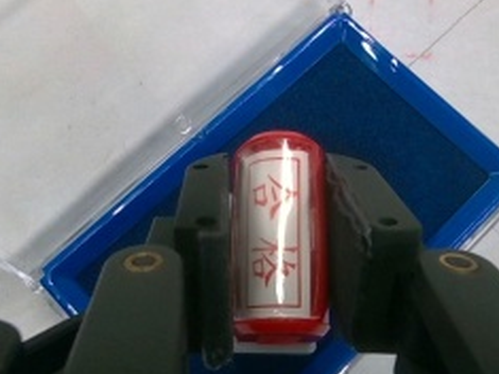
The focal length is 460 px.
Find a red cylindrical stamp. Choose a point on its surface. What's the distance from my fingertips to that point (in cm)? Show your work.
Where the fingertips would meet: pixel (264, 218), depth ≈ 10.8 cm
Red cylindrical stamp: pixel (279, 262), depth ≈ 10.1 cm
Ahead = object depth - fingertip depth = 10.1 - 10.8 = -0.7 cm
Right of the fingertips ≈ 0.3 cm
Down from the fingertips ≈ 1.0 cm
Total distance = √(ahead² + right² + down²) = √((-0.7)² + 0.3² + 1.0²) = 1.3 cm
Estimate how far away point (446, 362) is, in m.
0.07
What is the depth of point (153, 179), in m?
0.14
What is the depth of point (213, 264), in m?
0.08
